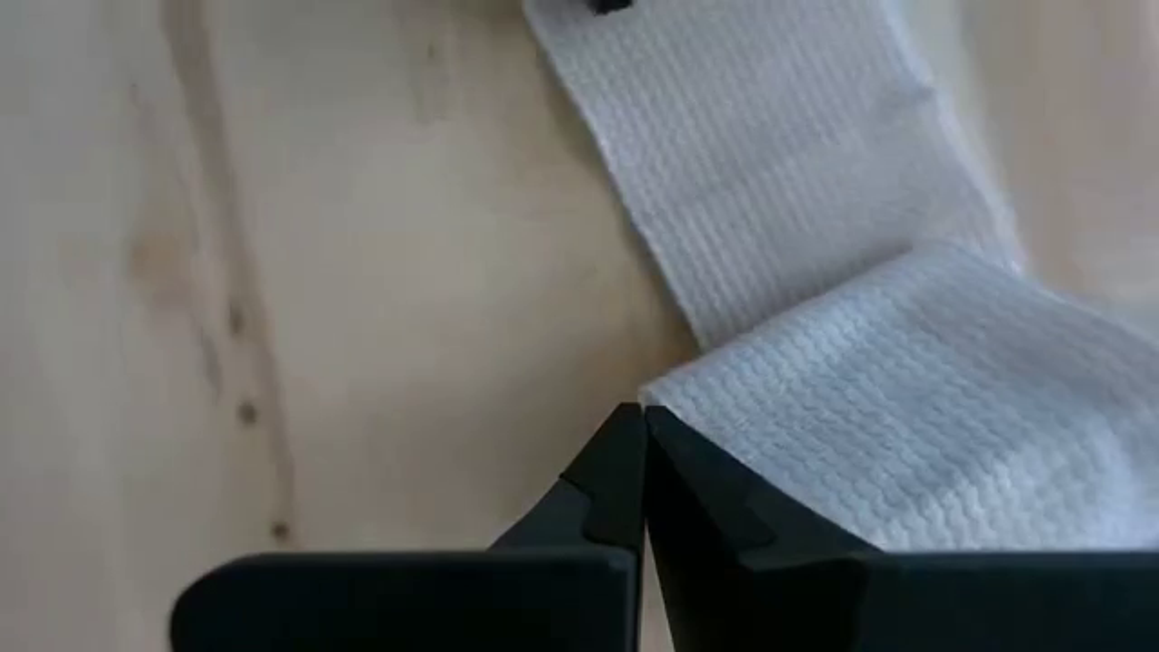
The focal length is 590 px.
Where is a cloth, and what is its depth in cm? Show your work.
Location: (757, 102)
Edge pixels: (627, 205), (913, 56)
Size in the image = √((913 − 627)² + (205 − 56)²) = 322 px
Real size ≈ 7.5 cm
Depth = focal length × real size ÷ size in the image = 590 × 7.5 ÷ 322 = 13.7 cm
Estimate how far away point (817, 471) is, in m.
0.109
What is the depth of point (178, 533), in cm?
12.6
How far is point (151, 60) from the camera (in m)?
0.126
